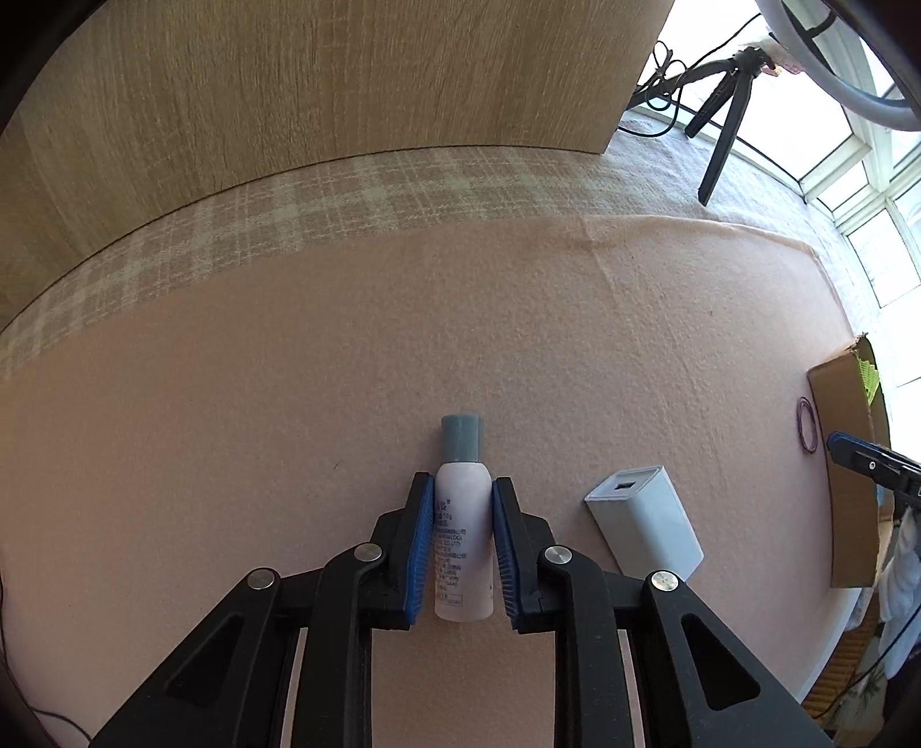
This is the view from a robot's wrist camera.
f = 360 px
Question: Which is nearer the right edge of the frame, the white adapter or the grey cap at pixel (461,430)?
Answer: The white adapter.

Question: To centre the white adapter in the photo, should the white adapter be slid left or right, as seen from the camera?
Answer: Left.

